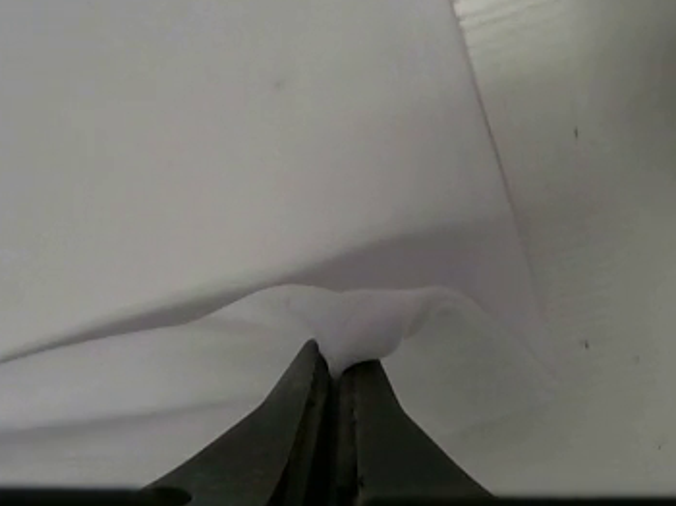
Could you estimate how far point <547, 431> is from the camera?
0.242 m
Where along the depth axis is point <182, 338>, counting from the camera?
0.247 m
distance from camera to point <423, 385>?
0.242 m
From the camera, how far is point <576, 132>?
0.218 m
how far is point <576, 132> from point <547, 431> in real life
0.096 m
